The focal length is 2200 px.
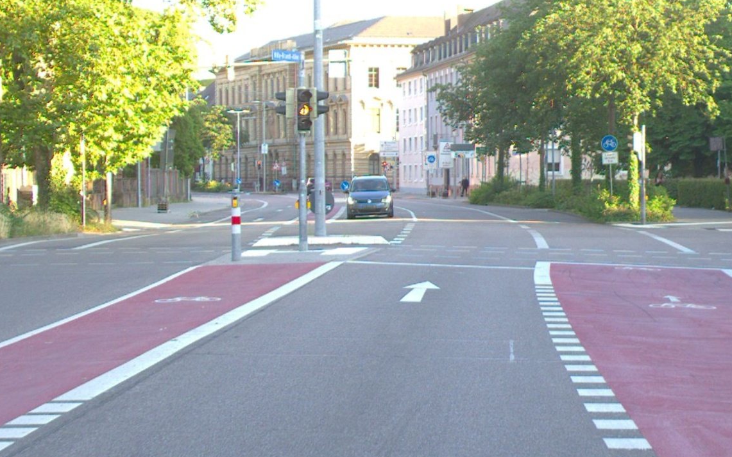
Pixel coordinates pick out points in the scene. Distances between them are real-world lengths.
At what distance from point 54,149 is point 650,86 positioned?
20.5 meters

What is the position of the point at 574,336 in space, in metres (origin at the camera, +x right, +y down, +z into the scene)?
(1.91, 0.99, 20.09)

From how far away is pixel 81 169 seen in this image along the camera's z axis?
233ft

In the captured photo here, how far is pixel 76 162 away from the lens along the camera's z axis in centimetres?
7091

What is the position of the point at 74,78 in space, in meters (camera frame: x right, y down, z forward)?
(-9.36, -4.80, 71.17)

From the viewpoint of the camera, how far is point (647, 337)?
20.2m

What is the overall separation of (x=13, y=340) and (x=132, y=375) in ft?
12.7

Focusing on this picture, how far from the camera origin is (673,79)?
73766 millimetres

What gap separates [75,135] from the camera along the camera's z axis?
232 feet

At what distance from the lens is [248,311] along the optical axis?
2309 cm

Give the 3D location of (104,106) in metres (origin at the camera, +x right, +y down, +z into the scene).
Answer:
(-8.57, -3.98, 72.36)

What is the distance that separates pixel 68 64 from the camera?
233 feet

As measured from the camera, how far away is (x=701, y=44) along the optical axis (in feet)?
242

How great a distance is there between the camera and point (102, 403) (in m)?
14.1

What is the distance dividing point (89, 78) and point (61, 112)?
835 centimetres
